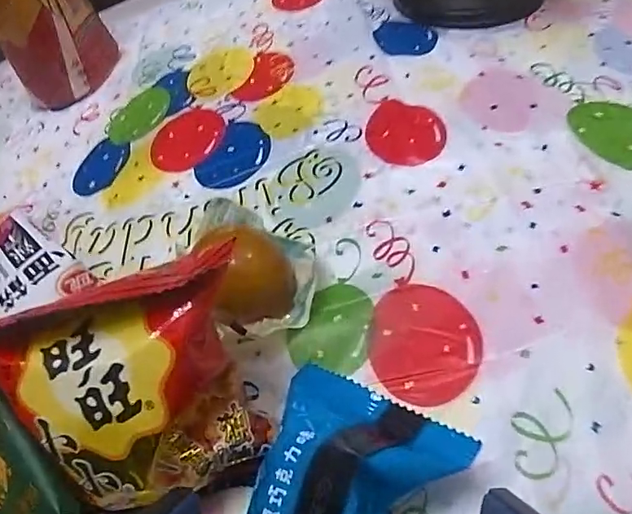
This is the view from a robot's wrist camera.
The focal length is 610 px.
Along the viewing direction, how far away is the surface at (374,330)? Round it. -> Around 22 cm.
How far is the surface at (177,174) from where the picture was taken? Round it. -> Around 32 cm.
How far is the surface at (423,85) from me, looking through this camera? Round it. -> Around 31 cm.
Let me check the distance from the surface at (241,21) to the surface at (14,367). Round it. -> Around 31 cm.
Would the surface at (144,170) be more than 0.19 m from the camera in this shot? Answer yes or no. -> Yes.
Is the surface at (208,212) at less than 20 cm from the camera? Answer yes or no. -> No.
